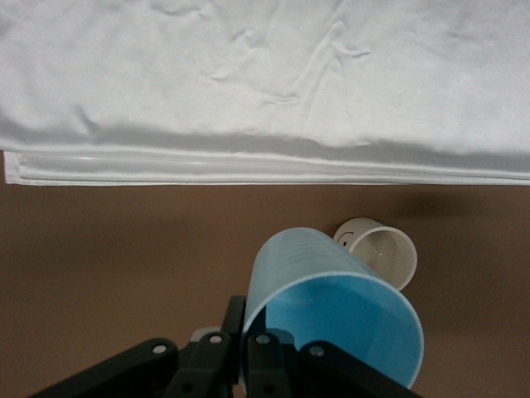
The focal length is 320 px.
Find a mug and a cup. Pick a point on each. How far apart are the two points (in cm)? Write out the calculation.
Mug: pixel (378, 250), depth ≈ 48.1 cm
Cup: pixel (331, 307), depth ≈ 20.4 cm
Gap in the image plane ≈ 12.5 cm
Depth gap = 48.1 - 20.4 = 27.7 cm
Distance = sqrt(gap in the image plane^2 + depth gap^2) = sqrt(12.5^2 + 27.7^2) = 30.4 cm
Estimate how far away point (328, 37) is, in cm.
44.2
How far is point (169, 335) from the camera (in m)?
0.491
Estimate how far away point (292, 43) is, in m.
0.439
